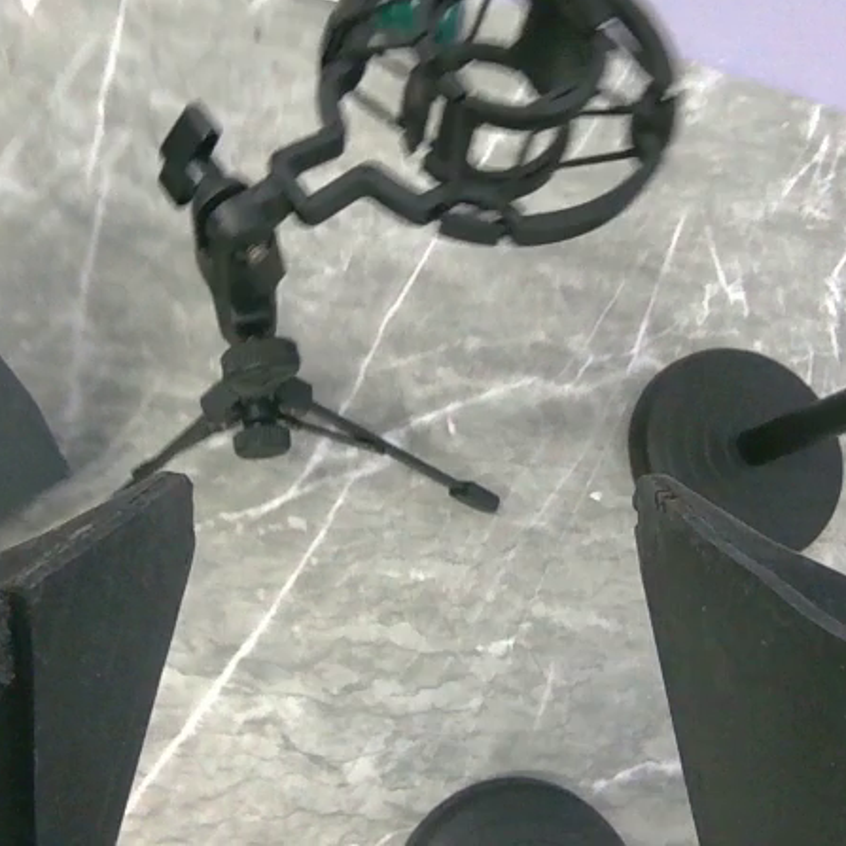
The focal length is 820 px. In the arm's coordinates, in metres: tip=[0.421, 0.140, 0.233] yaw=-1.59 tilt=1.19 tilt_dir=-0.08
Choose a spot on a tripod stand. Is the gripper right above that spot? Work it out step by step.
Tripod stand: pixel (258, 405)
Going straight down, the gripper lands at: (345, 589)
Error right in the picture ≈ -0.039 m
Error up in the picture ≈ 0.062 m
Picture right, in the arm's axes = (cos(yaw), sin(yaw)) = (cos(-1.59), sin(-1.59)) = (-0.019, -1.000)
Picture up, in the arm's axes = (-sin(yaw), cos(yaw)) = (1.000, -0.019)
Move = error right × picture right + error up × picture up = -0.039 × (-0.019, -1.000) + 0.062 × (1.000, -0.019) = (0.063, 0.038) m
Target = tip + move = (0.421, 0.140) + (0.063, 0.038) = (0.484, 0.178) m
Length of the move = √(0.063² + 0.038²) = 0.074 m
Lined up (within 0.02 m)? 0.074 ≥ 0.02, so no
